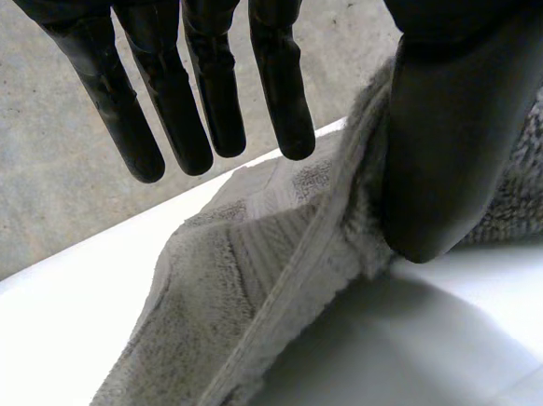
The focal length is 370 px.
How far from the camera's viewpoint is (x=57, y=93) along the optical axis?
0.521m

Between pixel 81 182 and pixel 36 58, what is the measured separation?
180 millimetres

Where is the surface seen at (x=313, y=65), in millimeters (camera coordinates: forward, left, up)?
(618, -71, 232)

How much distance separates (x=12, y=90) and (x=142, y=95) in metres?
0.171

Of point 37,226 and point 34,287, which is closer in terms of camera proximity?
point 34,287

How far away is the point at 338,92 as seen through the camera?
2.089 feet

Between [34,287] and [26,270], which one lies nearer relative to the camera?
[34,287]

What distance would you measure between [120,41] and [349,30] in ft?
1.209

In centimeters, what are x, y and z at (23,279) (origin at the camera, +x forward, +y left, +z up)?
(49.0, 33.5, -10.4)

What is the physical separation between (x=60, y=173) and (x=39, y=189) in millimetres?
37

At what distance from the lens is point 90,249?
1.630ft

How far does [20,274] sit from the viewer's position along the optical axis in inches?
20.54

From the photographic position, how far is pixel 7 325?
0.359 meters

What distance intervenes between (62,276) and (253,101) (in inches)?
14.74

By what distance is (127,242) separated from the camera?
0.454 meters

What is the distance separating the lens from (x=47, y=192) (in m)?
0.538

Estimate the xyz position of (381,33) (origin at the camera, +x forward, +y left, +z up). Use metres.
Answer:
(0.642, -0.192, 0.297)

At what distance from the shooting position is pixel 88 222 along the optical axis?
56.0cm

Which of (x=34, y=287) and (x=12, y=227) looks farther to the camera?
(x=12, y=227)

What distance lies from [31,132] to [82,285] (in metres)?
0.277

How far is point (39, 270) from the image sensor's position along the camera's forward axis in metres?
0.501
